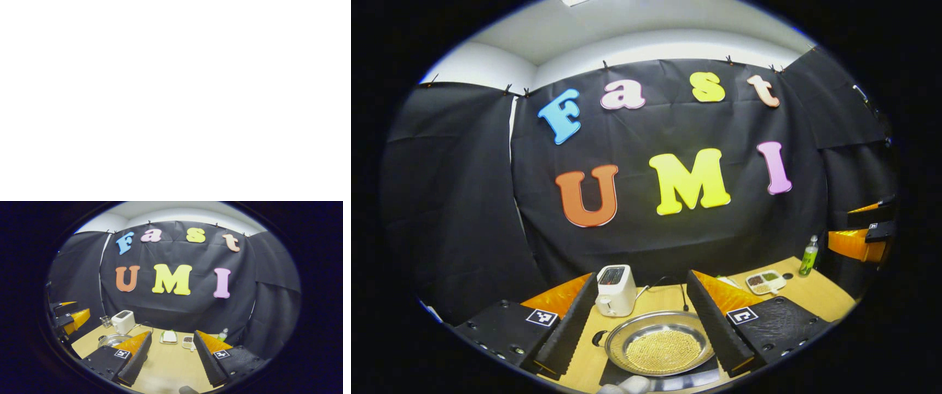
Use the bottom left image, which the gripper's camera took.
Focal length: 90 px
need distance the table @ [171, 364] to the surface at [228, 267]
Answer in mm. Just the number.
966
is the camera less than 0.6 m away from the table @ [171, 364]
Yes.
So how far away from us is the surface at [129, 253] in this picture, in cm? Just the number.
67.0
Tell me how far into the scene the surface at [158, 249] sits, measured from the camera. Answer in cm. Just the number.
68.3
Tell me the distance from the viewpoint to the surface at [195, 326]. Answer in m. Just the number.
0.815
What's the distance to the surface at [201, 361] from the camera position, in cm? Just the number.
38.8
